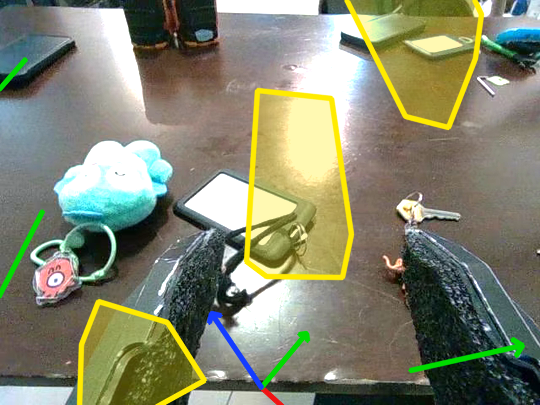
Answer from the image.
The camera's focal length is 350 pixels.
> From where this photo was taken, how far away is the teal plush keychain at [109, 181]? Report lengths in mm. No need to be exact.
about 244 millimeters
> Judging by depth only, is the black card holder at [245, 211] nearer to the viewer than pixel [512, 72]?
yep
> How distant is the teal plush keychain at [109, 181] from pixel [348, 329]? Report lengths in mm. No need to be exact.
about 191 millimeters
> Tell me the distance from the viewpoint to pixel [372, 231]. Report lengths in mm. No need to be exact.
about 270 millimeters
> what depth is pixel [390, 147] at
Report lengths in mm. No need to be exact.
about 358 millimeters
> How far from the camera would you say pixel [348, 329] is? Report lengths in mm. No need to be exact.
about 210 millimeters
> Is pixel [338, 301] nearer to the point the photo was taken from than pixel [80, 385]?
nope
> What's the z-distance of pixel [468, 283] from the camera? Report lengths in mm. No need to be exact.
about 78 millimeters
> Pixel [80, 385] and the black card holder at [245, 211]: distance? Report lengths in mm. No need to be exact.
about 219 millimeters
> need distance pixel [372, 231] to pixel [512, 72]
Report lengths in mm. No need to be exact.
about 414 millimeters
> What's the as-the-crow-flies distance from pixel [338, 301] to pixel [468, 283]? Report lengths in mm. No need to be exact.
about 154 millimeters
